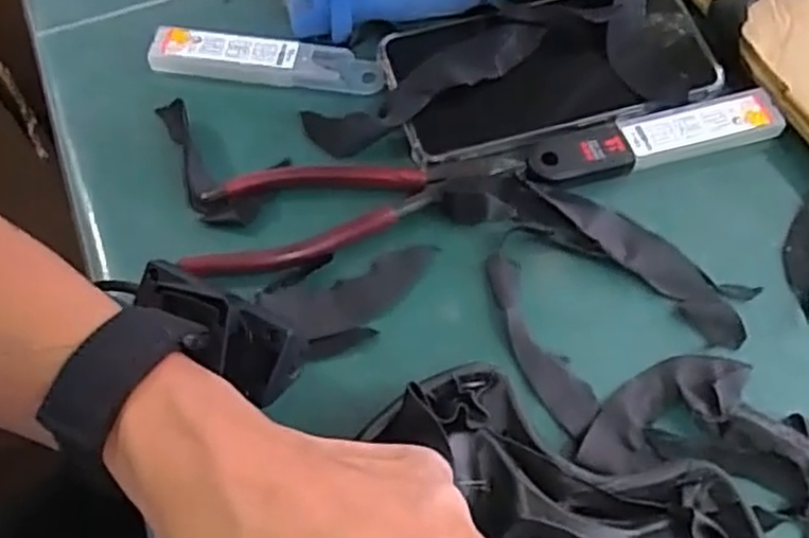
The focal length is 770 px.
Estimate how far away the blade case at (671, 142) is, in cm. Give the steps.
Endpoints: (527, 169), (778, 110)
Actual size ≈ 12.8 cm
Size in the image = √((778 − 527)² + (169 − 110)²) = 258 px
Depth = focal length × actual size ÷ size in the image = 770 × 12.8 ÷ 258 = 38.2 cm
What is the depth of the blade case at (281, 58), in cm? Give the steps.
Endpoints: (149, 47), (383, 75)
Actual size ≈ 13.0 cm
Size in the image = √((383 − 149)² + (75 − 47)²) = 236 px
Depth = focal length × actual size ÷ size in the image = 770 × 13.0 ÷ 236 = 42.4 cm
